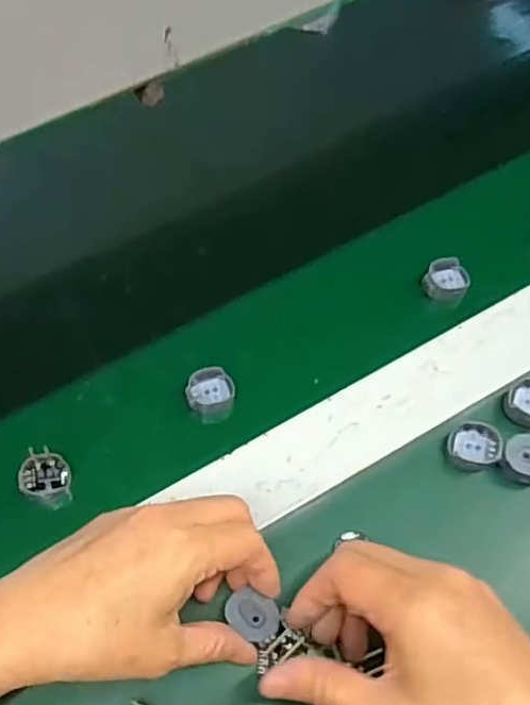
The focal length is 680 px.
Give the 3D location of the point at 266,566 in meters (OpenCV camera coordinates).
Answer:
(0.001, 0.107, 0.329)

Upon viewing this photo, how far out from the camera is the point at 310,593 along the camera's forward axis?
309 mm

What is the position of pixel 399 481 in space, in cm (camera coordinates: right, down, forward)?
(7.8, 7.6, 39.9)

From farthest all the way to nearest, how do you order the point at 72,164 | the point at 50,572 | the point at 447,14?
1. the point at 447,14
2. the point at 72,164
3. the point at 50,572

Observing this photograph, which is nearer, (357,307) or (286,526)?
(286,526)

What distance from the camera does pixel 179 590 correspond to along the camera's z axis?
28.7 cm

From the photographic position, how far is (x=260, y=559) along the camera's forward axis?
0.327 metres

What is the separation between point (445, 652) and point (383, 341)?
247 mm

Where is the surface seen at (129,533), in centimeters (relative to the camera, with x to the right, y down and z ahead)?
(-6.0, 8.1, 29.2)

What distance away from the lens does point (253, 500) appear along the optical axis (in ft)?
1.245

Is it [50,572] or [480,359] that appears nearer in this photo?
[50,572]

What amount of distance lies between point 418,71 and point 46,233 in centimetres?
54.2

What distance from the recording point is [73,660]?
26.1 centimetres

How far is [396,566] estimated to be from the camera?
0.293 meters

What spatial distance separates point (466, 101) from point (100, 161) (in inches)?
20.13

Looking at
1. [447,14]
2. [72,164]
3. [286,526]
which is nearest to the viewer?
[286,526]

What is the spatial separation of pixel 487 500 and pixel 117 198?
68.7 cm

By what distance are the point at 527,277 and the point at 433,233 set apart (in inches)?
2.74

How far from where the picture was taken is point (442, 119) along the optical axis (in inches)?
40.39

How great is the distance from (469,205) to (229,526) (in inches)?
12.28

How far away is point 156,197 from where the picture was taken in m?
0.956

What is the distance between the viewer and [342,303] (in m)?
0.465

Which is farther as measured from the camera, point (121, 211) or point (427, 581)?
point (121, 211)
